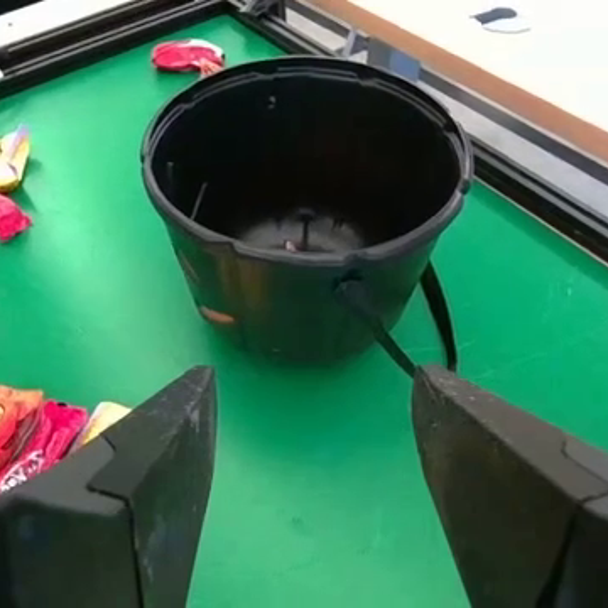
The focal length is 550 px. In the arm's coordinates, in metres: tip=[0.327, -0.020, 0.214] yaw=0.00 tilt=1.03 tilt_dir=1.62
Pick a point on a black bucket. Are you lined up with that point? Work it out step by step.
Black bucket: at (306, 186)
Where the gripper would land if lowered straight down: (317, 598)
Error right in the image ≈ 0.008 m (measured in the arm's xy plane; from this camera angle, the point appears left of the landing spot)
Error up in the image ≈ 0.268 m
Image right, in the arm's axes = (cos(yaw), sin(yaw)) = (cos(0.00), sin(0.00)) = (1.000, 0.000)
Image up, in the arm's axes = (-sin(yaw), cos(yaw)) = (0.000, 1.000)
Move = error right × image right + error up × image up = 0.008 × (1.000, 0.000) + 0.268 × (0.000, 1.000) = (0.008, 0.268) m
Goal = tip + move = (0.327, -0.020) + (0.008, 0.268) = (0.335, 0.248) m
Length of the move = √(0.008² + 0.268²) = 0.268 m
Lined up (within 0.02 m)? 0.268 ≥ 0.02, so no
